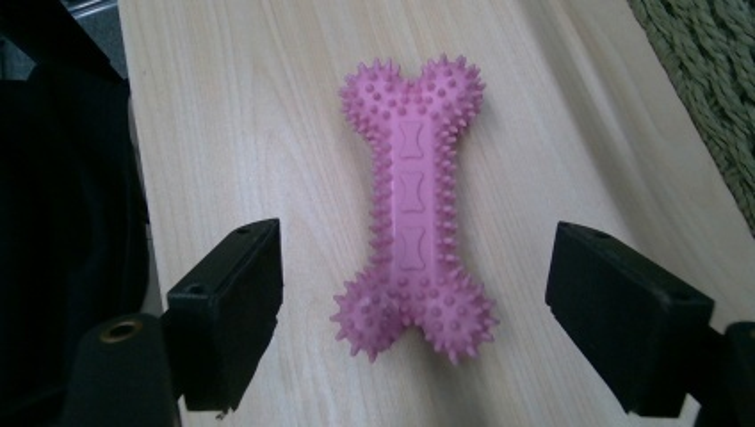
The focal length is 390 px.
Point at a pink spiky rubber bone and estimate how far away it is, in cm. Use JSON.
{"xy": [415, 289], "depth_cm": 13.4}
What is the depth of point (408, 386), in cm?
15.3
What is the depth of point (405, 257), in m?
0.137
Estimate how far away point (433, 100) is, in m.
0.151
